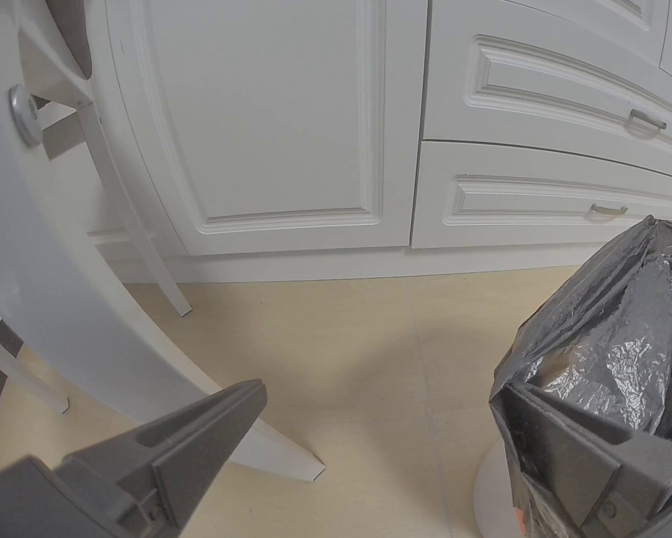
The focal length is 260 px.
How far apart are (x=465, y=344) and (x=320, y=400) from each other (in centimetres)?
23.3

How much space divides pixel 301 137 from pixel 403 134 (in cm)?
12.9

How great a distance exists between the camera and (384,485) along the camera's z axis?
246 mm

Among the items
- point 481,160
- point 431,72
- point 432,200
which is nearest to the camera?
point 431,72

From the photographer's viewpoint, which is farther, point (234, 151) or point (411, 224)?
point (411, 224)

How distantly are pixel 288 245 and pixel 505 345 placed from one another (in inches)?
15.37

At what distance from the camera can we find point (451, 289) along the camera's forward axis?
440mm

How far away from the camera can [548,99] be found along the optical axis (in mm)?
220

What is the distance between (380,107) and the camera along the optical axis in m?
0.27

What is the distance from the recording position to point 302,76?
25.1 centimetres

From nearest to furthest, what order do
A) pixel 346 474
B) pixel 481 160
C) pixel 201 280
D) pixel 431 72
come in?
pixel 431 72, pixel 346 474, pixel 481 160, pixel 201 280

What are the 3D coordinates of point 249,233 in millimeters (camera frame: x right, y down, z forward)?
(-142, -57, 412)

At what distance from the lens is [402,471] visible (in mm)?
254

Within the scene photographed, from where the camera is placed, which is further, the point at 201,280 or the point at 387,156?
the point at 201,280

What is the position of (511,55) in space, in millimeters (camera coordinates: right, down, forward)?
(195, -254, 197)

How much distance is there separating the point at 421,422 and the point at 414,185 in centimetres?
32.3

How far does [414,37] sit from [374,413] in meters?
0.46

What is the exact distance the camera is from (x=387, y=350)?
376mm

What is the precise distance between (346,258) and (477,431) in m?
0.33

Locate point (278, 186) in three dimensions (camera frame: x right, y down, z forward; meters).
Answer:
(-0.083, -0.115, 0.353)

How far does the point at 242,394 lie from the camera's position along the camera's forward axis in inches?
3.42

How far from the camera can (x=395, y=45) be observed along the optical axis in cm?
21.7

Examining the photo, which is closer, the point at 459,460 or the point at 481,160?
the point at 459,460
